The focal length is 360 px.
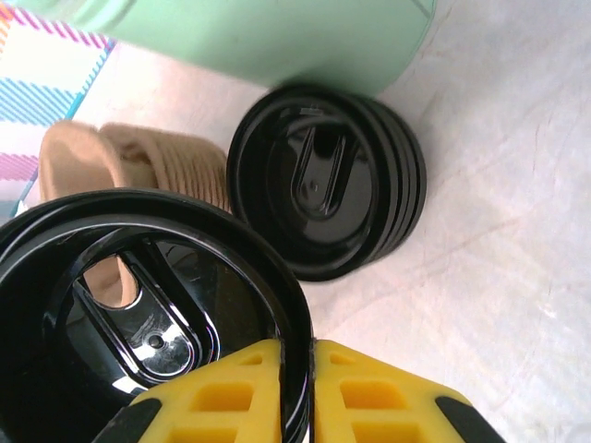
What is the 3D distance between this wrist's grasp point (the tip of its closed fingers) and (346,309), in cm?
13.0

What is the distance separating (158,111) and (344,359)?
1.063ft

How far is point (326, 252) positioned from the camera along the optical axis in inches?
6.83

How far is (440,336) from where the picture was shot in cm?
18.3

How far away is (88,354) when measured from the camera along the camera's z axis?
10.9cm

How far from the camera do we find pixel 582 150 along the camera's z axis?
14.3 cm

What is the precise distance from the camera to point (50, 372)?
10.4 centimetres

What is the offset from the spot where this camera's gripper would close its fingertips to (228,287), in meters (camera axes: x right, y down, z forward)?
(-0.020, -0.016, 0.012)

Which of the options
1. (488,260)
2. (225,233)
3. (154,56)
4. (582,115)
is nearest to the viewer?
(225,233)

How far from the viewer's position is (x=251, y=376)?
0.232ft

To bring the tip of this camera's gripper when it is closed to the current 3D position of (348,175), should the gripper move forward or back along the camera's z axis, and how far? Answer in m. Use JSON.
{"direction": "forward", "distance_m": 0.074}

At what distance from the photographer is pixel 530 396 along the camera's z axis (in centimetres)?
15.9

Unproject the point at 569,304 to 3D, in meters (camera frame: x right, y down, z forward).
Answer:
(0.115, 0.034, 0.148)

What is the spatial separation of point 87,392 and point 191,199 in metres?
0.07

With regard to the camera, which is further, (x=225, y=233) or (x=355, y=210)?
(x=355, y=210)

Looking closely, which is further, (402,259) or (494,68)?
(402,259)

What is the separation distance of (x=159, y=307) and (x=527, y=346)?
15.5cm

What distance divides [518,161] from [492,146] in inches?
0.50

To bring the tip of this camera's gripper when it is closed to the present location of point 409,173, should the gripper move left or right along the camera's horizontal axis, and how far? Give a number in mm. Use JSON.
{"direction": "right", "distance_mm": 48}

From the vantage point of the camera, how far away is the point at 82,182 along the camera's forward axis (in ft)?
0.71

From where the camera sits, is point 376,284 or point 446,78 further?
point 376,284

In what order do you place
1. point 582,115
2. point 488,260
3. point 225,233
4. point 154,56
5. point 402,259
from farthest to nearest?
point 154,56 → point 402,259 → point 488,260 → point 582,115 → point 225,233

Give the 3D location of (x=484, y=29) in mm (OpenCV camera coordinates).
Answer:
(87, -88, 163)

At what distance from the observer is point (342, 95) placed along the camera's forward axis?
0.14m

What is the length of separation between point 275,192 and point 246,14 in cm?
8.7

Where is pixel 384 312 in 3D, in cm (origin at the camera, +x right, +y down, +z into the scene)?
(5.2, 5.0, 20.2)

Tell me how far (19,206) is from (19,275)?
76.1 cm
